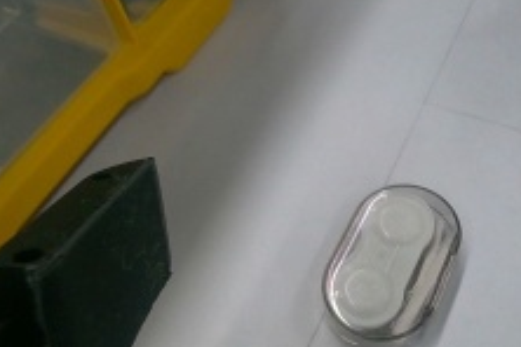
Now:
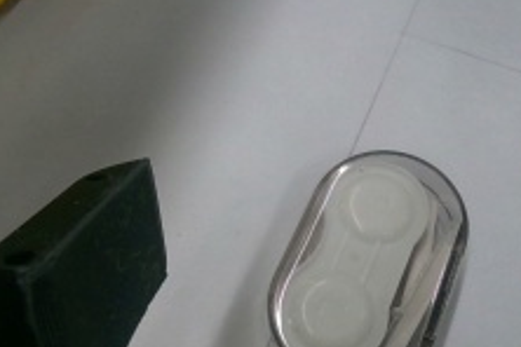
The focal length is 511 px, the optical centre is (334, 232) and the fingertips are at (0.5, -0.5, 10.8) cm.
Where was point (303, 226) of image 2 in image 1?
[347, 234]
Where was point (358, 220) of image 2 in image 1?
[385, 231]
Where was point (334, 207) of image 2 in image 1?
[369, 222]
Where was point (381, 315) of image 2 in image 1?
[398, 293]
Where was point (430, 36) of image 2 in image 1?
[445, 104]
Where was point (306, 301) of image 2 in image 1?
[348, 282]
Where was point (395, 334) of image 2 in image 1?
[408, 306]
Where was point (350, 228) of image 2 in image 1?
[380, 236]
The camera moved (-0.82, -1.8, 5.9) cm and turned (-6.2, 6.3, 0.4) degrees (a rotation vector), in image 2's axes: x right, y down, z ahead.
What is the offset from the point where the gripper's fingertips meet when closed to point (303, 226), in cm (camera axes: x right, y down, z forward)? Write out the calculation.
Match in image 1: (347, 234)
Lens distortion: small
With the camera's turn undone = (347, 234) rotated by (6.2, -6.3, -0.4) degrees = (290, 178)
Shift in y = 178 - 226 = -48 px
Pixels from centre = 178 - 232 = -54 px
Depth = (focal length * move down - pixels from centre * move ahead) / shift = (511 * (-1.8) - (-54) * 5.9) / (-48) = (-919.8 - (-318.6)) / (-48) = -601.2 / (-48) = 12.5 cm
Right of the camera = (x - centre x) * depth / focal length = (303 - 334) * 12.5 / 511 = -0.8 cm
Down from the camera = (y - centre y) * depth / focal length = (226 - 232) * 12.5 / 511 = -0.1 cm
Offset = (right, down, depth) - fingertips = (-0.8, -0.1, 12.5) - (0.5, -0.5, 10.8) = (-1.3, 0.4, 1.7) cm
Between the fingers? no
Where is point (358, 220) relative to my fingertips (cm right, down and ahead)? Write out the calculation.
Match in image 1: (385, 231)
Lens distortion: small
With the camera's turn undone = (385, 231) rotated by (6.2, -6.3, -0.4) degrees = (329, 175)
Shift in y = 175 - 220 = -45 px
Pixels from centre = 175 - 232 = -57 px
Depth = (focal length * move down - pixels from centre * move ahead) / shift = (511 * (-1.8) - (-57) * 5.9) / (-45) = (-919.8 - (-336.3)) / (-45) = -583.5 / (-45) = 13.0 cm
Right of the camera = (x - centre x) * depth / focal length = (358 - 334) * 13.0 / 511 = 0.6 cm
Down from the camera = (y - centre y) * depth / focal length = (220 - 232) * 13.0 / 511 = -0.3 cm
Offset = (right, down, depth) - fingertips = (0.6, -0.3, 13.0) - (0.5, -0.5, 10.8) = (0.1, 0.2, 2.2) cm
Between the fingers? no
